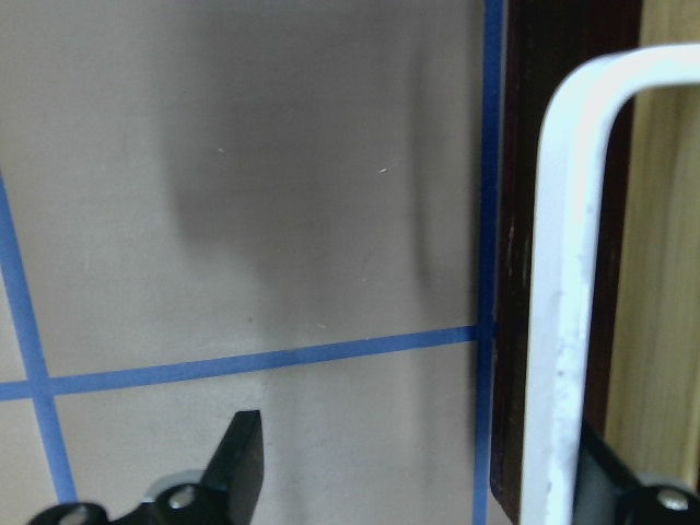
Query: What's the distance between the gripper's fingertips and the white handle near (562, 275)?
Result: It measures 6.1 cm.
